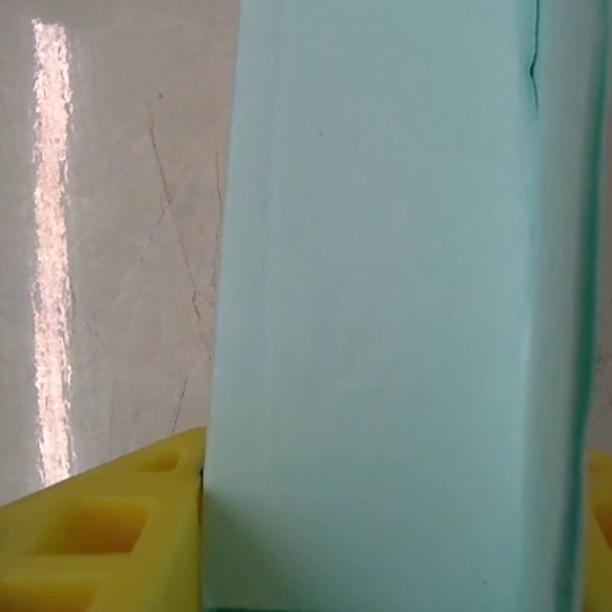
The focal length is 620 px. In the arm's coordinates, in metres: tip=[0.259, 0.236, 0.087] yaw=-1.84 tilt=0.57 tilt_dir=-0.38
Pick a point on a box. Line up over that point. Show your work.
Box: pixel (398, 252)
Where the gripper would land: (369, 469)
Error right in the image ~ 0.001 m
Error up in the image ~ 0.030 m
Image right, in the arm's axes = (cos(yaw), sin(yaw)) = (cos(-1.84), sin(-1.84)) = (-0.266, -0.964)
Image up, in the arm's axes = (-sin(yaw), cos(yaw)) = (0.964, -0.266)
Move = error right * image right + error up * image up = 0.001 * (-0.266, -0.964) + 0.030 * (0.964, -0.266) = (0.029, -0.009) m
Goal = tip + move = (0.259, 0.236) + (0.029, -0.009) = (0.288, 0.227) m
Length of the move = sqrt(0.029**2 + (-0.009)**2) = 0.030 m
Lined up before the move (within 0.02 m)? 0.030 >= 0.02, so no
